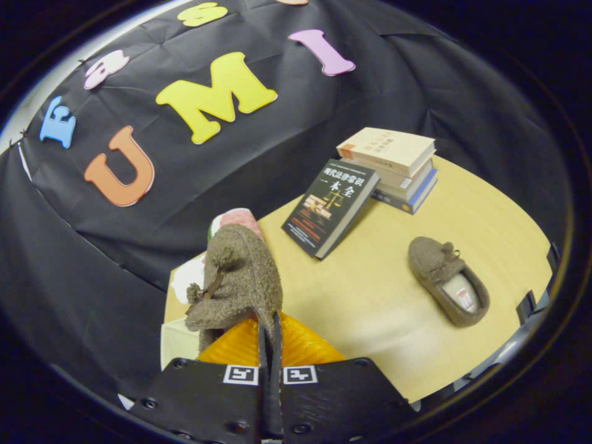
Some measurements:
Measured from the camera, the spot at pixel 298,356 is 0.078 metres away.
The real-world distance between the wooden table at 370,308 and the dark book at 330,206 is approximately 0.290 metres.
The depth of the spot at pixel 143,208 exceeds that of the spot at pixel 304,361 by 0.565 metres.
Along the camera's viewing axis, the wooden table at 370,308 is 0.334 metres out.
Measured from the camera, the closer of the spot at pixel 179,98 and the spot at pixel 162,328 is the spot at pixel 162,328.
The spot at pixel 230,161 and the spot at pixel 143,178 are 0.356 metres apart.
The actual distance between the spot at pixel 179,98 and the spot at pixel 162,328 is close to 0.782 metres.
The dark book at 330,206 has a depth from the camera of 0.491 metres.
